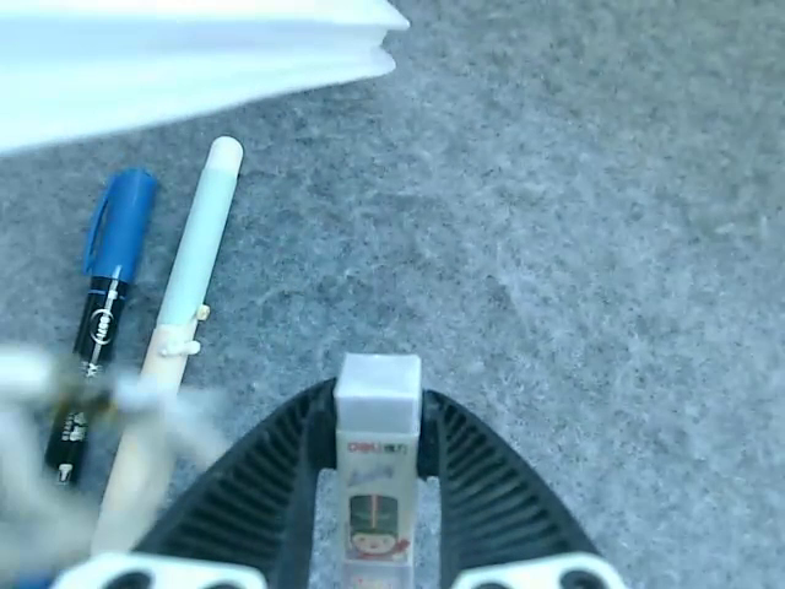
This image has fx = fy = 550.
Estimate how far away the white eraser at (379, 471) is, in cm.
11.8
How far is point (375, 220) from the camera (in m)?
0.20
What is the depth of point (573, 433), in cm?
18.5
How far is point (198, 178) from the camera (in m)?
0.20
